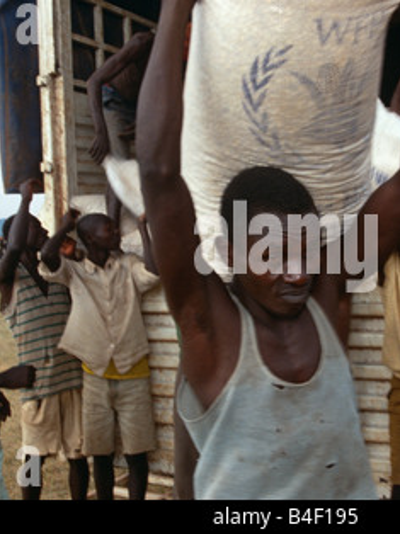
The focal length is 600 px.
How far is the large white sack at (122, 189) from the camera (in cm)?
288.9
